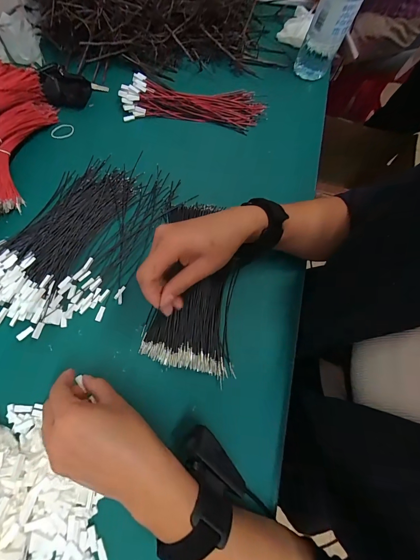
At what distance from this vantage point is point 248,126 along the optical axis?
515 millimetres

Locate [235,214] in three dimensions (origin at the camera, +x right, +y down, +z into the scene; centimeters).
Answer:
(2.5, -7.4, 31.8)

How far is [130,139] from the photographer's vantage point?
1.646 ft

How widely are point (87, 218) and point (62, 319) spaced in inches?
5.90

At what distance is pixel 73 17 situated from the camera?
442 millimetres

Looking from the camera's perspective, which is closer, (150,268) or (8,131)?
(150,268)

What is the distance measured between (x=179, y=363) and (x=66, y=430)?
0.142 m

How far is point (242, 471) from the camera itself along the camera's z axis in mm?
345

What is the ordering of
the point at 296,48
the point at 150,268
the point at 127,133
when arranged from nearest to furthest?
1. the point at 150,268
2. the point at 127,133
3. the point at 296,48

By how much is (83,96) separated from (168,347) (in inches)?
18.88

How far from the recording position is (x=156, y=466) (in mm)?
252

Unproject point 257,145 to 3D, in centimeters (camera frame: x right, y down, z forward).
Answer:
(8.5, -25.5, 53.4)

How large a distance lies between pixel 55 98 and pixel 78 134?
0.088 m

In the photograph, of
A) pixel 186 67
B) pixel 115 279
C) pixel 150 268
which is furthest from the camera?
pixel 186 67

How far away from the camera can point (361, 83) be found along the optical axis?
1.215m

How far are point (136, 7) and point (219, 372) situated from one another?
611 mm

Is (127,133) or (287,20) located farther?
(287,20)

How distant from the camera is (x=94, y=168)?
43.9cm

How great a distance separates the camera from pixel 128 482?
244 millimetres

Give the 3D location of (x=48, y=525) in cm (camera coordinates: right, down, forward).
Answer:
(-15.9, 23.5, 28.1)

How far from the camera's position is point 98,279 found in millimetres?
372

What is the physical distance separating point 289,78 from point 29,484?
0.765 metres

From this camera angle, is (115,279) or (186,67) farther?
(186,67)
